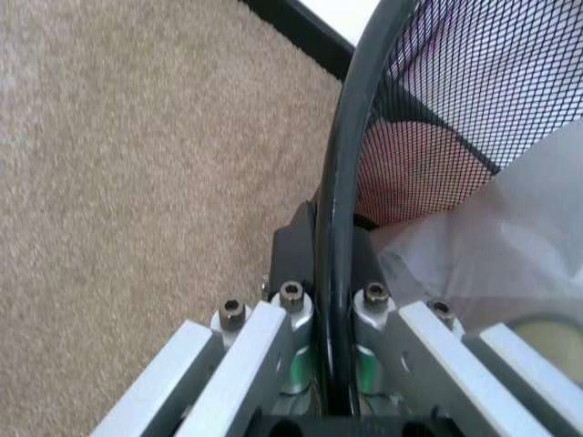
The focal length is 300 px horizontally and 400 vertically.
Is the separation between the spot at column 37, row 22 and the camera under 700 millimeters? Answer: Yes
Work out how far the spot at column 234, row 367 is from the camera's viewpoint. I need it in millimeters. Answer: About 67 millimeters
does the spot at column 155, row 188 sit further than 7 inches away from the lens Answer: Yes
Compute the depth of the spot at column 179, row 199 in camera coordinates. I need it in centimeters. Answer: About 34.3 centimeters
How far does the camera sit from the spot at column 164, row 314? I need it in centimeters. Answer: About 31.5 centimeters
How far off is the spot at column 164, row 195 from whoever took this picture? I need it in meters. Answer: About 0.338 meters
